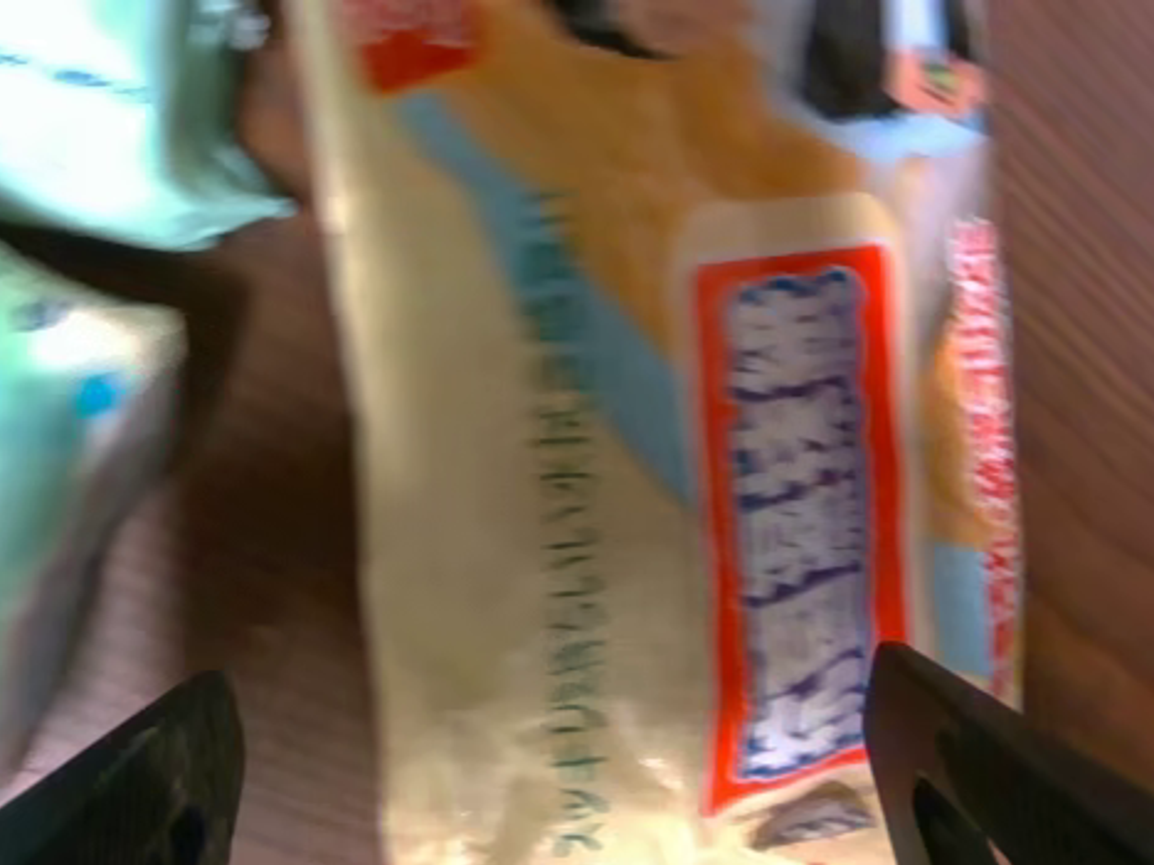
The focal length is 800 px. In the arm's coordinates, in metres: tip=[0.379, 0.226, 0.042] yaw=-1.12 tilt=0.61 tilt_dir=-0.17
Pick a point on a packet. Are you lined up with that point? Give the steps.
Packet: at (588, 469)
Going straight down, the gripper lands at: (495, 706)
Offset right in the picture ≈ 0.009 m
Offset up in the picture ≈ 0.031 m
Picture right, in the arm's axes = (cos(yaw), sin(yaw)) = (cos(-1.12), sin(-1.12)) = (0.436, -0.900)
Picture up, in the arm's axes = (-sin(yaw), cos(yaw)) = (0.900, 0.436)
Move = offset right × picture right + offset up × picture up = 0.009 × (0.436, -0.900) + 0.031 × (0.900, 0.436) = (0.032, 0.005) m
Goal = tip + move = (0.379, 0.226) + (0.032, 0.005) = (0.411, 0.231) m
Distance to move = √(0.032² + 0.005²) = 0.032 m
Lined up (within 0.02 m)? 0.032 ≥ 0.02, so no
